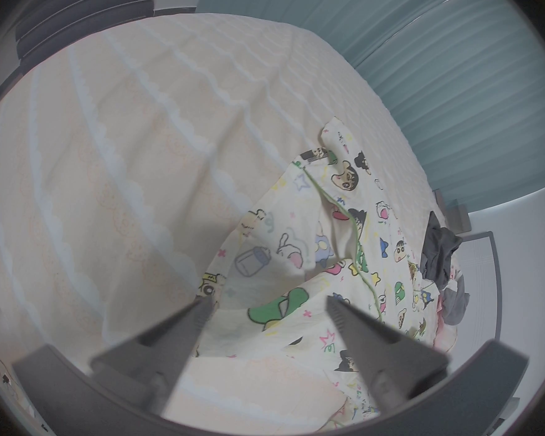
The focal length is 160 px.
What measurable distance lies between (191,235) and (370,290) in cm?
22.9

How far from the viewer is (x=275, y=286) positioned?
0.466 feet

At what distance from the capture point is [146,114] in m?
0.12

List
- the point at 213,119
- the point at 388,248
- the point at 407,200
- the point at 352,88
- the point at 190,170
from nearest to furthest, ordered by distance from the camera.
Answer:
the point at 190,170, the point at 213,119, the point at 388,248, the point at 407,200, the point at 352,88

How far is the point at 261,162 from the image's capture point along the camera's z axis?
0.17m

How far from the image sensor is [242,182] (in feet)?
0.51

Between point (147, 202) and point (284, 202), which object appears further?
point (284, 202)

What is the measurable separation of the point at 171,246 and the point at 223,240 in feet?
0.14

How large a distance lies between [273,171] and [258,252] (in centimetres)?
9.2

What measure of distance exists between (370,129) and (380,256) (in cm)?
39.9

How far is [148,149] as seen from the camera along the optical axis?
0.378 ft

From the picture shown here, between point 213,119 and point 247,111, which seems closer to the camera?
point 213,119

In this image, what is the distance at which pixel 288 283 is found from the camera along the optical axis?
0.15 metres

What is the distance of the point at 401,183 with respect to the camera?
1.393 feet

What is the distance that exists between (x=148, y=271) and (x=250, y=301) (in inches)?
3.39

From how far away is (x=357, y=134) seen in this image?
33.4 centimetres

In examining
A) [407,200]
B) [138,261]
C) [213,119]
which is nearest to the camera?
[138,261]

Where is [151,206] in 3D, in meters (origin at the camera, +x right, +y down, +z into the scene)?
(-0.097, -0.009, 0.109)

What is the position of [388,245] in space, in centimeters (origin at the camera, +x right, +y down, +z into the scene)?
(20.6, 4.9, 24.6)

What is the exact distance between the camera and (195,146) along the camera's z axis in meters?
0.14

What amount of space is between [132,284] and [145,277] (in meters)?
0.01

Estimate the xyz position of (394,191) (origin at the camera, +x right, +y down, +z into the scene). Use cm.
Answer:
(33.2, -7.1, 37.1)

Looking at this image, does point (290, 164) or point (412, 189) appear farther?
point (412, 189)
